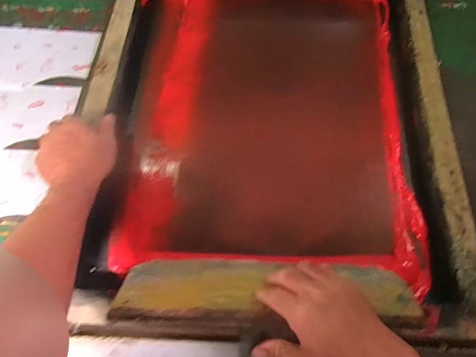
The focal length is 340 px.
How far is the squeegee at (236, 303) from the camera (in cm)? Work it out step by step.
Opposite edges: (116, 295), (423, 309)
True span ≈ 41.9 cm
Apparent span = √((423 - 116)² + (309 - 295)²) = 307 px
Depth = focal length × true span / apparent span = 340 × 41.9 / 307 = 46.4 cm
